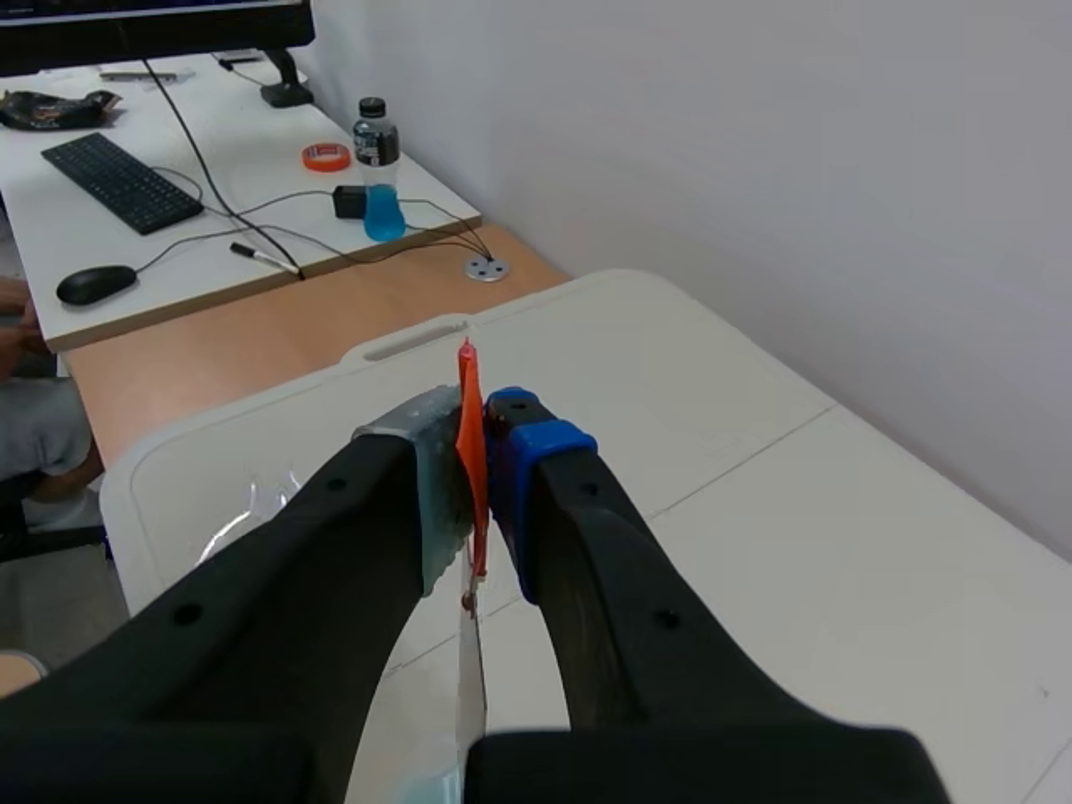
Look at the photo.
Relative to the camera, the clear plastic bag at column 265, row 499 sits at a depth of 46.4 centimeters.
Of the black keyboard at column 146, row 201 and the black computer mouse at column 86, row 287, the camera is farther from the black keyboard.
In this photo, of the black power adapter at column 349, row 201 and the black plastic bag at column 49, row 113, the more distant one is the black plastic bag.
